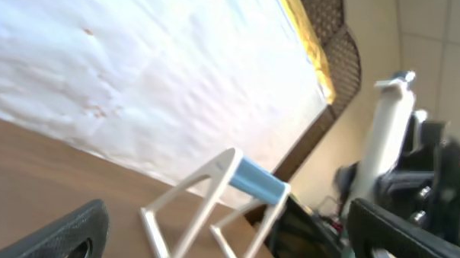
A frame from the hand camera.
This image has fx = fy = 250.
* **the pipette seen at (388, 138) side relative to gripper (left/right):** right
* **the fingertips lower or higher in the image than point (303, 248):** higher
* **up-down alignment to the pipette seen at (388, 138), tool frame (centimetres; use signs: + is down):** 4.9
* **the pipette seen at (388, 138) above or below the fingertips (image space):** above
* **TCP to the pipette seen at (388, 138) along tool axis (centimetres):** 15.3
